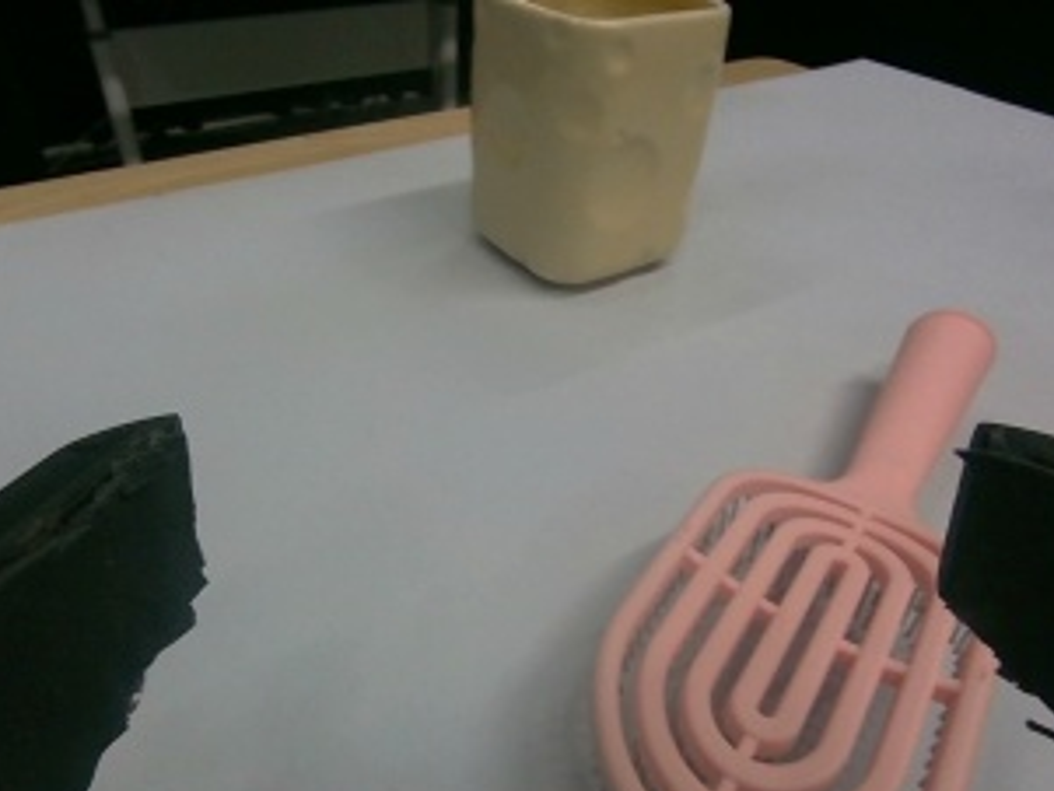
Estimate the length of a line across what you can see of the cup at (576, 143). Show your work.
Real size ≈ 9.9 cm
Edge pixels: (470, 143), (702, 143)
Size in the image = 702 - 470 = 232 px
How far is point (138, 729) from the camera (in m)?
0.179
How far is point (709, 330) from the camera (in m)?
0.321
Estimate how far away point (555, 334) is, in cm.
31.3
